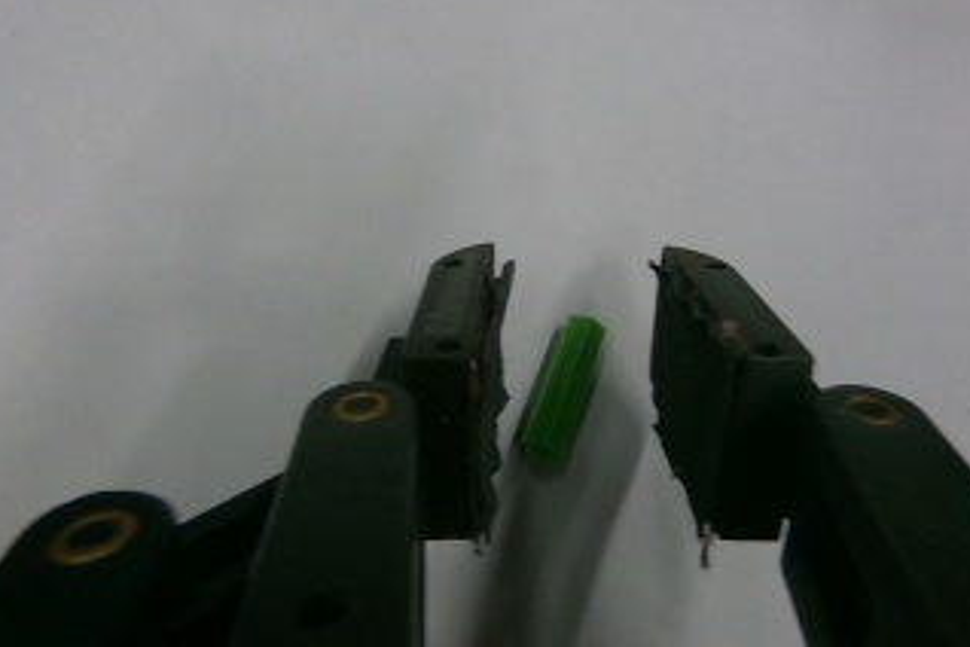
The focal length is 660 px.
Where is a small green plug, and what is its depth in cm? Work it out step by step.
Position in the image: (562, 389)
Edge pixels: (531, 471), (592, 318)
Span in pixels = √((592 − 531)² + (471 − 318)²) = 165 px
True span ≈ 2.8 cm
Distance = focal length × true span ÷ span in pixels = 660 × 2.8 ÷ 165 = 11.2 cm
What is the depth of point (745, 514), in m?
0.08
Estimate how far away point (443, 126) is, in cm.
13.3
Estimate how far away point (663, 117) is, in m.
0.14
